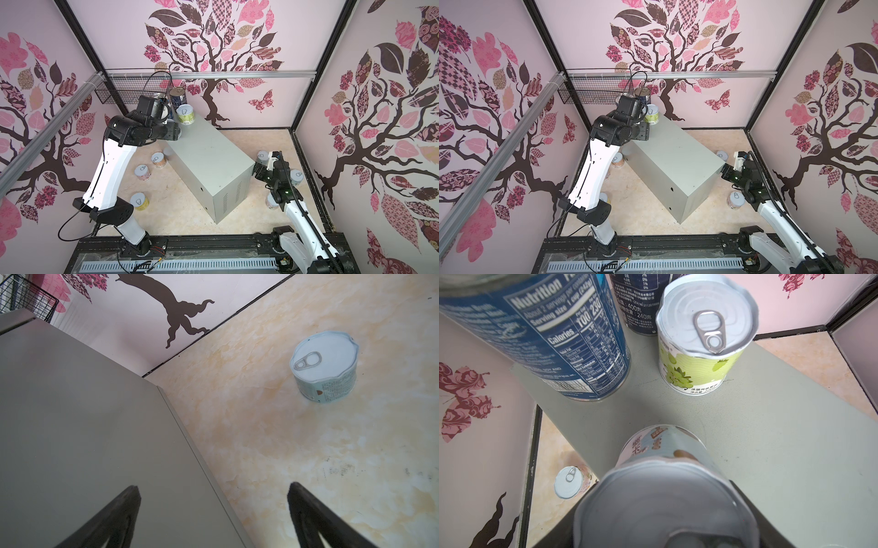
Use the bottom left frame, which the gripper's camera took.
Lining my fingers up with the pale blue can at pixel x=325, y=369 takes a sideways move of 14.4 cm to the right.
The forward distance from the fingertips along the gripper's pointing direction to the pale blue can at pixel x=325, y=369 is 12.8 cm.
